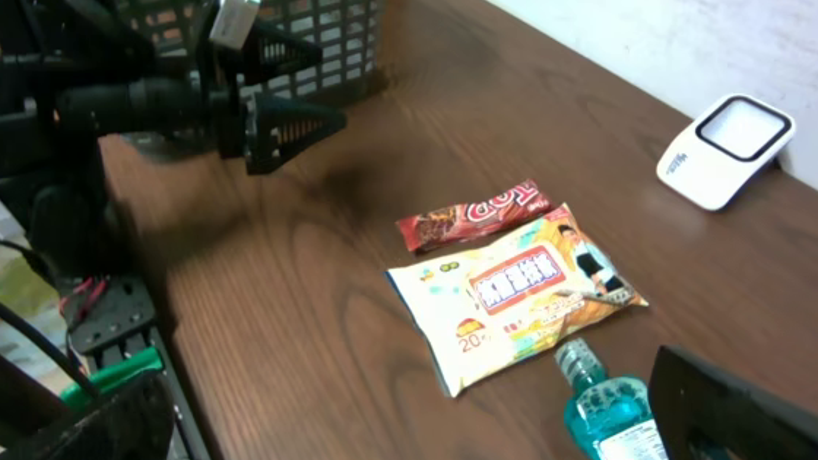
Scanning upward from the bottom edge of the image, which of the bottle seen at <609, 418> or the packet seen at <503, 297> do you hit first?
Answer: the bottle
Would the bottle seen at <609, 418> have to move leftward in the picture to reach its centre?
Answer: yes
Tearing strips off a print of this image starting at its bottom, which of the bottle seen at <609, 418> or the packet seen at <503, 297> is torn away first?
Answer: the bottle
